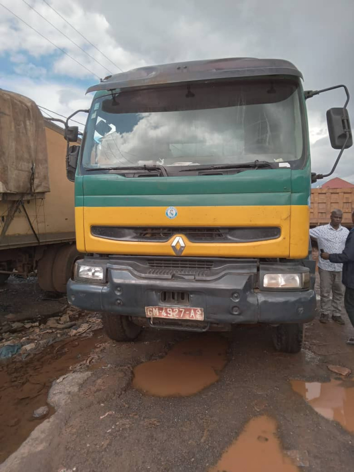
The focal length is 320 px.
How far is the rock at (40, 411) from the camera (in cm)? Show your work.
Edge pixels: (32, 416), (48, 408)
Physical size: about 14.1 cm
Size in pixels = sqrt((48 - 32)^2 + (416 - 408)^2) = 18 px
Distance = focal length * physical size / size in pixels = 320 * 14.1 / 18 = 250.7 cm
